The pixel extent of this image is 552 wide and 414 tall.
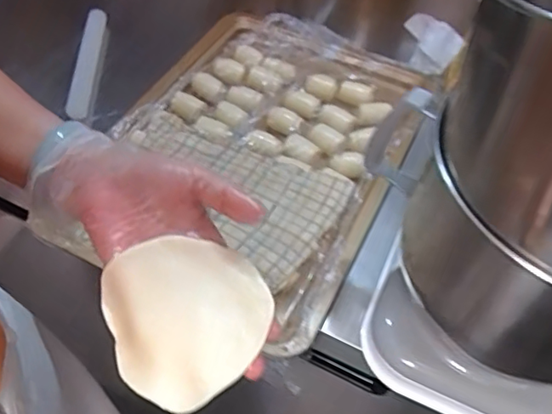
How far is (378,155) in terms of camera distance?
0.509 meters

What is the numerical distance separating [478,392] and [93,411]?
0.543 m

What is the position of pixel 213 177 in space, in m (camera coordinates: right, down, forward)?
(-0.040, -0.019, 0.351)

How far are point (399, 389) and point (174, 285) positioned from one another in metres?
0.284

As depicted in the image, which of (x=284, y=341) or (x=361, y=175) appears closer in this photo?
(x=284, y=341)

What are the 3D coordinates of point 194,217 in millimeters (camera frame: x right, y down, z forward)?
(-52, 7, 355)

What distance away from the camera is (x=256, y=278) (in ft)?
1.120

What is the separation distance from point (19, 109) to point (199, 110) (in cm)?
35.8

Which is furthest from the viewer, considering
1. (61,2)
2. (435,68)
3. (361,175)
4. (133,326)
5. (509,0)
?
(61,2)

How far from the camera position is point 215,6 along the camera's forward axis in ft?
3.710

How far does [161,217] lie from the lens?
0.355 meters

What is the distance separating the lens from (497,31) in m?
0.319

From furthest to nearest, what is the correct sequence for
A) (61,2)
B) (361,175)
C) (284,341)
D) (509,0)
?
(61,2) → (361,175) → (284,341) → (509,0)

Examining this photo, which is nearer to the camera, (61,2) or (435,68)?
(435,68)

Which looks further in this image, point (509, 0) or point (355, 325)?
point (355, 325)

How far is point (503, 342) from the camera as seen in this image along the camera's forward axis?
0.402 metres

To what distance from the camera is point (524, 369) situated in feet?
1.374

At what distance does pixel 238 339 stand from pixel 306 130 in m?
0.437

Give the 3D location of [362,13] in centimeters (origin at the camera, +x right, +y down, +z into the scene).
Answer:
(15.5, -34.8, 100.8)

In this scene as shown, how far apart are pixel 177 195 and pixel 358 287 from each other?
0.307 m

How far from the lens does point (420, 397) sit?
520 millimetres

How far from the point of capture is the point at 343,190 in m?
0.647

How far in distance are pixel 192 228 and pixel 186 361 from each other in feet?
0.276
